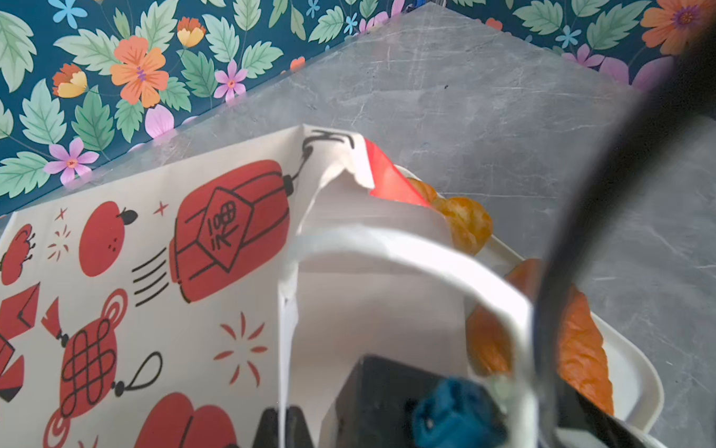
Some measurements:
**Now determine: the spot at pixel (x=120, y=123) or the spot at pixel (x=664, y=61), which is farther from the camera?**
The spot at pixel (x=664, y=61).

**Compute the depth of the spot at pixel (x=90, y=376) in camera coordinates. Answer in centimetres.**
12.8 cm.

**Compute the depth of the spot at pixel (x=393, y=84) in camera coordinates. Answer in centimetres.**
55.3 cm.

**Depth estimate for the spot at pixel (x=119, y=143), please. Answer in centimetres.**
42.3 cm.

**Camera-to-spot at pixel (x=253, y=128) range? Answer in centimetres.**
46.5 cm.

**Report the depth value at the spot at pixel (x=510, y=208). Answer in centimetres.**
43.3 cm.

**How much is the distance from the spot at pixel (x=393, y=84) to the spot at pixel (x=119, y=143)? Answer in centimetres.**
40.2 cm.

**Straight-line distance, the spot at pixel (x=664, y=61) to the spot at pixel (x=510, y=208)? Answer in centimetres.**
38.5 cm.

